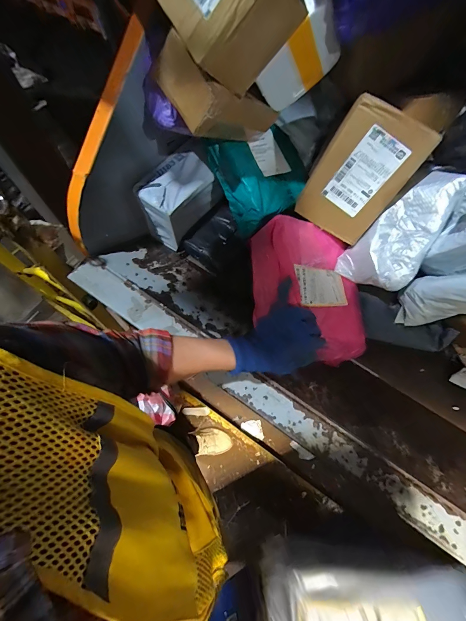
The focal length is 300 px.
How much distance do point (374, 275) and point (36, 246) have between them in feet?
2.09

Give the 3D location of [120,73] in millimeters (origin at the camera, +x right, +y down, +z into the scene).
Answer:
(-198, -417, 528)

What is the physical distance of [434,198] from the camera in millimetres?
503

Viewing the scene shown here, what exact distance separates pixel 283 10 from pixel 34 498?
0.58 metres

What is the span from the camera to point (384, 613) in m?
0.31

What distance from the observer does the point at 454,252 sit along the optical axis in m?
0.47

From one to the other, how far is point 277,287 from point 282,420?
0.790 feet

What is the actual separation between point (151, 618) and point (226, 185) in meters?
0.68

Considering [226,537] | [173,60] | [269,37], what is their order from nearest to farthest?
1. [269,37]
2. [173,60]
3. [226,537]

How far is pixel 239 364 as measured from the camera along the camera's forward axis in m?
0.47

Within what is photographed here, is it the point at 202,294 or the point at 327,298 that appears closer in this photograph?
the point at 327,298

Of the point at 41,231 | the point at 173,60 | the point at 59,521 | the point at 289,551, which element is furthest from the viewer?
the point at 41,231

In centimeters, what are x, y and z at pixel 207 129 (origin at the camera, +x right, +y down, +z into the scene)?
(-4.3, -30.9, 51.1)

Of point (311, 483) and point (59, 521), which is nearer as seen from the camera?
point (59, 521)

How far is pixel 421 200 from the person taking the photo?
51.5 centimetres

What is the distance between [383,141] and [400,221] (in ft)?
0.44

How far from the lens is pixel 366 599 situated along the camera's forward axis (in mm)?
316

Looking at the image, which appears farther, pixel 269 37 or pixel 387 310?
pixel 387 310

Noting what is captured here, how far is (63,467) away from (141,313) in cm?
42.9

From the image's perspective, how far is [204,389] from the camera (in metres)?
1.36

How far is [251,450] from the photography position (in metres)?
1.25

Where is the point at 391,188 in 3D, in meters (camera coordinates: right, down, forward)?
(0.271, -0.208, 0.511)

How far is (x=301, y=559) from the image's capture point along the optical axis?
13.53 inches
